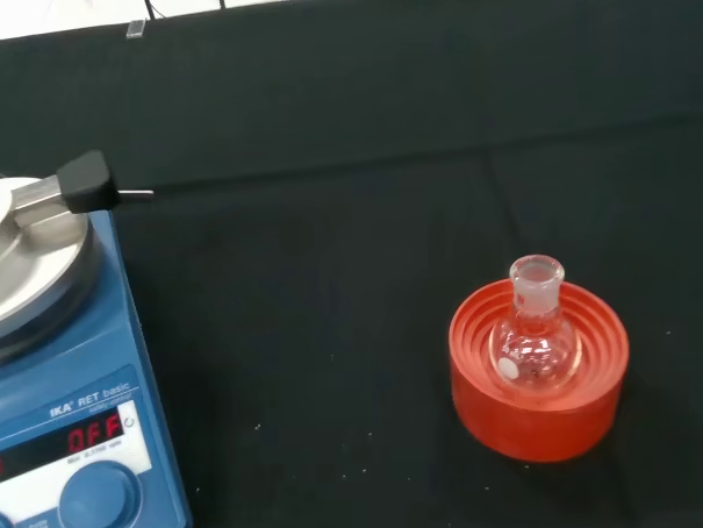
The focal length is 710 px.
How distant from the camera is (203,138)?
65.7cm

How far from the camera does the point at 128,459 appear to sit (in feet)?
1.23

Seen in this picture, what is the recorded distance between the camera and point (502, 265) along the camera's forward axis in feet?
1.65

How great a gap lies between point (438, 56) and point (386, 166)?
185mm

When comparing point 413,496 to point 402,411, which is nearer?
point 413,496

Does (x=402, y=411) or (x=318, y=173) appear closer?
(x=402, y=411)

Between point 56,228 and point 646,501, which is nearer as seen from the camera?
point 646,501

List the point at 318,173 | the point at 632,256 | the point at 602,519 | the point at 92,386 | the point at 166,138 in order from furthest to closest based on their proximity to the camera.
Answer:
1. the point at 166,138
2. the point at 318,173
3. the point at 632,256
4. the point at 92,386
5. the point at 602,519

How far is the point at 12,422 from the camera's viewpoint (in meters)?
0.39

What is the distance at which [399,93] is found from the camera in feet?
2.23

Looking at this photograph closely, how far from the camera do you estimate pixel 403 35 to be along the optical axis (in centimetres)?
75.8

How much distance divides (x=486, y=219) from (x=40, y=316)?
315 mm

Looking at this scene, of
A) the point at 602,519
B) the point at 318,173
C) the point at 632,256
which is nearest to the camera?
the point at 602,519

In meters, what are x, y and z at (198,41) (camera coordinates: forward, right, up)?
(0.797, -0.171, 0.249)

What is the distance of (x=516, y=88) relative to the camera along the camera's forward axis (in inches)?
26.04

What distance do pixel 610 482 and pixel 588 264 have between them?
0.17 m

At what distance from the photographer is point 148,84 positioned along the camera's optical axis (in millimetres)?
741

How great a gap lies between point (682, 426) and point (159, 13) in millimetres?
2484

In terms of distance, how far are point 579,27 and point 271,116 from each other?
0.33 meters

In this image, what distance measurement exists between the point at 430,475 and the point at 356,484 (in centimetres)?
4.1

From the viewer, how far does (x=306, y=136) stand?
25.29 inches

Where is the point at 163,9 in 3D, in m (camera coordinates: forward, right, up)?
(2.544, -0.668, 0.904)

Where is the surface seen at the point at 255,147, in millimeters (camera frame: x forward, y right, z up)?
(639, -87, 105)
